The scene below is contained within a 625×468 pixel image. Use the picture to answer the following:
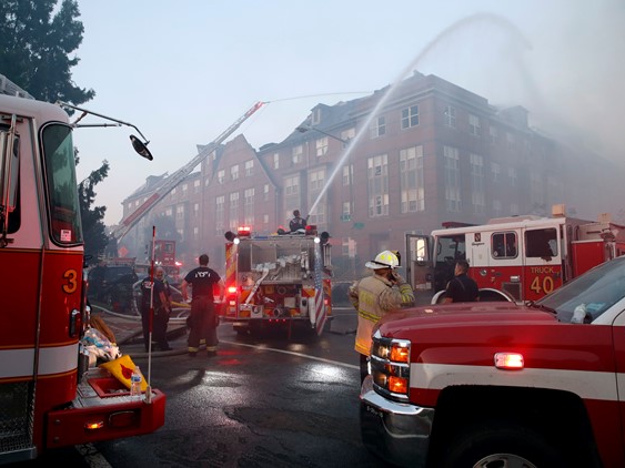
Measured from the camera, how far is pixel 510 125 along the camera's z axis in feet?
128

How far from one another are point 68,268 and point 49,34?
55.2 ft

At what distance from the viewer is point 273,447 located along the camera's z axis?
167 inches

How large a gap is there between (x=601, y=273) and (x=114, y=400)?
3538mm

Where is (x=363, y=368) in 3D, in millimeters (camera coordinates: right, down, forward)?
(562, 1496, 5416)

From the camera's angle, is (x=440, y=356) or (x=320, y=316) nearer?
(x=440, y=356)

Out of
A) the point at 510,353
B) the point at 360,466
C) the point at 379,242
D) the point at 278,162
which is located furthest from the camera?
the point at 278,162

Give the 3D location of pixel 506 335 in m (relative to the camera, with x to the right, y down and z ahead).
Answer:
(1.06, 0.55, 2.71)

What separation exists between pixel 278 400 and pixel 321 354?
3.43 meters

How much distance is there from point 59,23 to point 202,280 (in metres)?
13.2

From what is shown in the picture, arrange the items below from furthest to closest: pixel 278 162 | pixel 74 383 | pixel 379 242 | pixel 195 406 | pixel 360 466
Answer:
pixel 278 162, pixel 379 242, pixel 195 406, pixel 360 466, pixel 74 383

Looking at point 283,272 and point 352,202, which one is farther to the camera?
point 352,202

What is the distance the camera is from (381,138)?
3792cm

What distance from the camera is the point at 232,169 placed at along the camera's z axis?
171ft

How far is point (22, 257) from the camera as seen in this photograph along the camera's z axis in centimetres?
300

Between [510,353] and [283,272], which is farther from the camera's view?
[283,272]

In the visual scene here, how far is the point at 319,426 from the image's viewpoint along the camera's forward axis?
15.9 feet

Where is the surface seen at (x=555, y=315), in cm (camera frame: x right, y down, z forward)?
(151, 51, 312)

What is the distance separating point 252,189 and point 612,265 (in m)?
46.8

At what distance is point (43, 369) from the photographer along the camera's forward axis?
9.99 feet

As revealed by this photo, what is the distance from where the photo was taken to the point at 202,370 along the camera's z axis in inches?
292

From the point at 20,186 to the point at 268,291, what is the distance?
8.33m

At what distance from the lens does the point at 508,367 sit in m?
2.64
